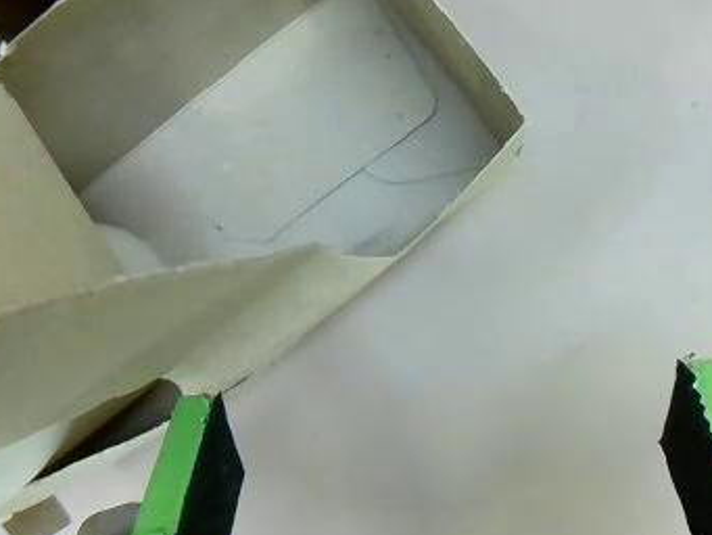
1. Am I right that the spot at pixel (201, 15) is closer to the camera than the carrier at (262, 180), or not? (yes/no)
yes
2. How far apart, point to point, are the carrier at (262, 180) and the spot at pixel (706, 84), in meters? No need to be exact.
Roughly 0.15 m.
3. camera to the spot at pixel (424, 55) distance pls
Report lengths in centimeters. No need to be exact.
24 cm or so.
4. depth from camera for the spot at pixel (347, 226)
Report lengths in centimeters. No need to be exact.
It's 24 cm away.
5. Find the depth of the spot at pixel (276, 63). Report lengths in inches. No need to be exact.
Looks like 10 in.
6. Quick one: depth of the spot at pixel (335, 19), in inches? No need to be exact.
Its depth is about 10 in.
